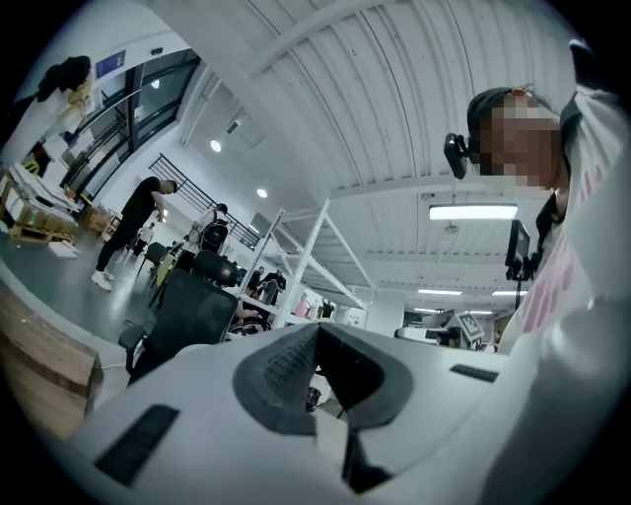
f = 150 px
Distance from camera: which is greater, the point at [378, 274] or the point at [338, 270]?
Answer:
the point at [378, 274]
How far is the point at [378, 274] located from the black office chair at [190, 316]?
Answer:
4.58 m
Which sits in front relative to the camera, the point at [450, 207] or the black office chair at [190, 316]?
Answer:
the black office chair at [190, 316]
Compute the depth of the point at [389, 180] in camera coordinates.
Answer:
1.68 m
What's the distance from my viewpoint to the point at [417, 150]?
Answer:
1.23 m
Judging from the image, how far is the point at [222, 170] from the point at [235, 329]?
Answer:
6.50 m
